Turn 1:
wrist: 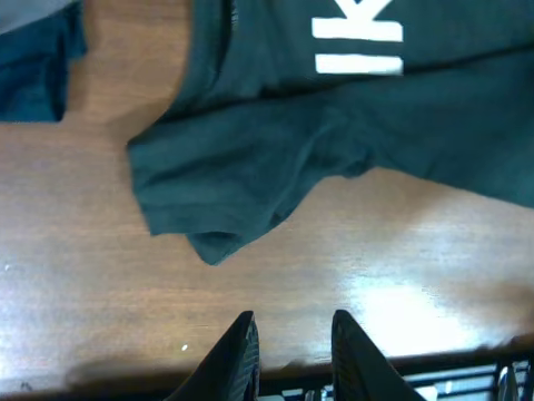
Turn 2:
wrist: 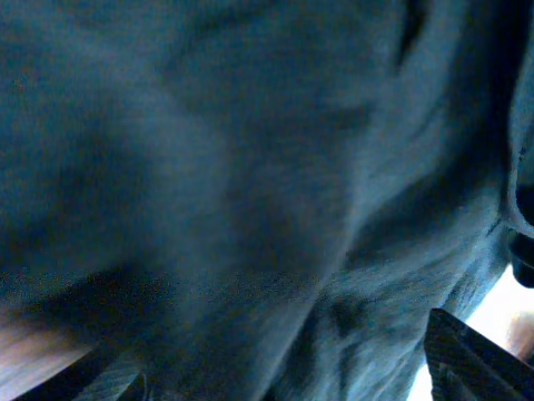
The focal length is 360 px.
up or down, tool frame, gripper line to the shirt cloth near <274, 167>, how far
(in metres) 0.040 m up
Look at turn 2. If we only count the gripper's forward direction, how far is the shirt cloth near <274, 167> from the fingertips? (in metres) 0.015 m
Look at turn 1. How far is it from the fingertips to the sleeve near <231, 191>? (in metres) 0.195 m
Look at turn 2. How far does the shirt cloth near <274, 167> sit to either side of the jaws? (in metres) 0.005 m to the left
